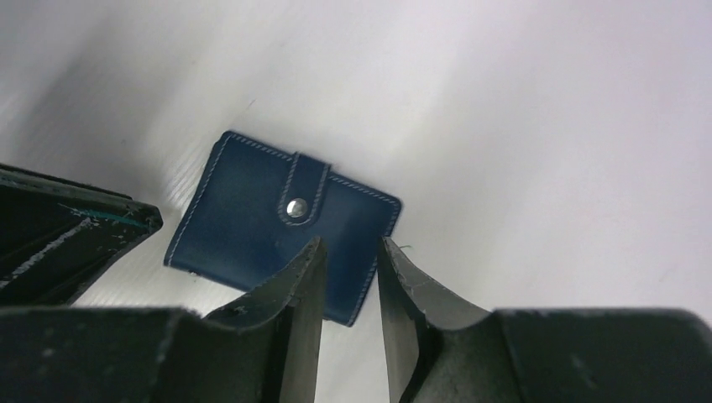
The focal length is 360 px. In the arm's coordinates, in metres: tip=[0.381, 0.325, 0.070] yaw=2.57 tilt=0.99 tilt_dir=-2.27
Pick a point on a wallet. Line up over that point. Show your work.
Wallet: at (273, 201)
Going straight down, the gripper lands at: (331, 241)
Gap right in the picture ≈ -0.033 m
Gap up in the picture ≈ 0.022 m
Picture right, in the arm's axes = (cos(yaw), sin(yaw)) = (cos(2.57), sin(2.57)) = (-0.841, 0.541)
Picture up, in the arm's axes = (-sin(yaw), cos(yaw)) = (-0.541, -0.841)
Move = gap right * picture right + gap up * picture up = -0.033 * (-0.841, 0.541) + 0.022 * (-0.541, -0.841) = (0.016, -0.036) m
Target = tip + move = (0.381, 0.325) + (0.016, -0.036) = (0.397, 0.289) m
Length of the move = sqrt(0.016^2 + (-0.036)^2) = 0.039 m
Already lined up (within 0.02 m)? 0.039 >= 0.02, so no
